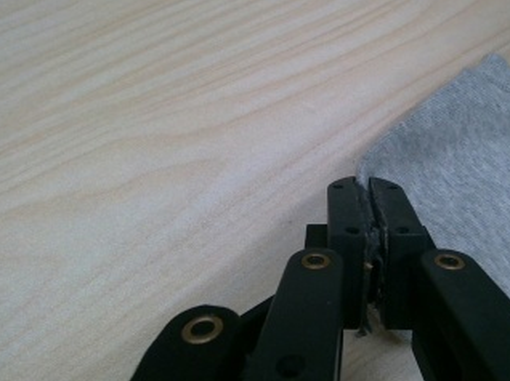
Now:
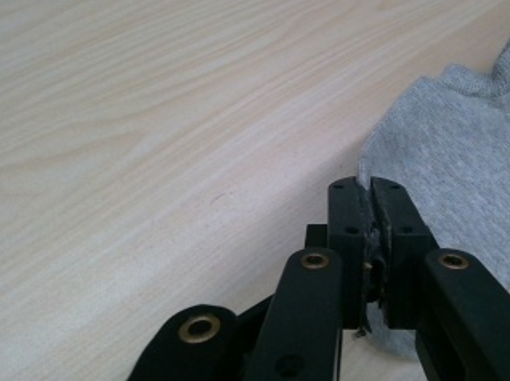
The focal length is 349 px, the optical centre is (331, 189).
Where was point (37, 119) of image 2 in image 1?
[72, 127]
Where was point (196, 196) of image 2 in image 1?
hidden
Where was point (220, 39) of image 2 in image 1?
[332, 14]
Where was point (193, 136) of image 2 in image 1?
[297, 174]
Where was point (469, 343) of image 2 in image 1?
on the gripper
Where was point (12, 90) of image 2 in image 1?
[40, 77]
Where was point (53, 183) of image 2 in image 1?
[89, 241]
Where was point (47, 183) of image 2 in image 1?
[79, 240]
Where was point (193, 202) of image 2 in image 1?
hidden
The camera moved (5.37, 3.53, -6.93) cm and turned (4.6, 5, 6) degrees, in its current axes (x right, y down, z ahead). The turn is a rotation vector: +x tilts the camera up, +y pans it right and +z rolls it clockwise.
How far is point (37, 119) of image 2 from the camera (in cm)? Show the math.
Match in image 1: (72, 127)
Lens distortion: small
Without the rotation = (72, 127) rotated by (-4.6, -5, -6) degrees = (20, 183)
Disparity in y = 183 - 119 = 64 px
Pixels from centre = 183 - 189 = -6 px
Depth = (focal length * move down - pixels from centre * move ahead) / disparity = (349 * 3.53 - (-6) * (-6.93)) / 64 = (1231.97 - 41.58) / 64 = 1190.39 / 64 = 18.6 cm
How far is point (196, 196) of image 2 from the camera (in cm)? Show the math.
Match in image 1: hidden, so can't triangulate
Depth: about 17.3 cm
